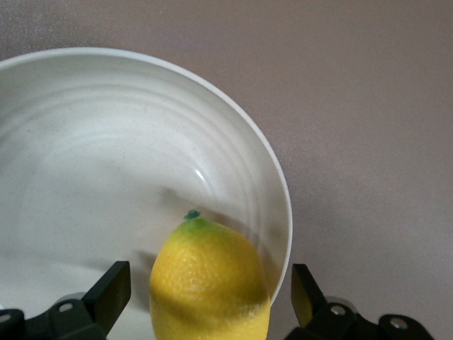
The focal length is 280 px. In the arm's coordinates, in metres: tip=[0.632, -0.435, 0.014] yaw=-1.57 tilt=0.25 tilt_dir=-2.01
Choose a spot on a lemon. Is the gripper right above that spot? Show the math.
Lemon: at (210, 280)
Going straight down, the gripper lands at: (211, 276)
Gap right in the image ≈ -0.007 m
Gap up in the image ≈ 0.024 m
Image right, in the arm's axes = (cos(yaw), sin(yaw)) = (cos(-1.57), sin(-1.57)) = (0.001, -1.000)
Image up, in the arm's axes = (-sin(yaw), cos(yaw)) = (1.000, 0.001)
Move = gap right · image right + gap up · image up = -0.007 · (0.001, -1.000) + 0.024 · (1.000, 0.001) = (0.024, 0.007) m
Target = tip + move = (0.632, -0.435) + (0.024, 0.007) = (0.656, -0.428) m
Distance to move = √(0.024² + 0.007²) = 0.025 m
Lined up (within 0.02 m)? 0.025 ≥ 0.02, so no
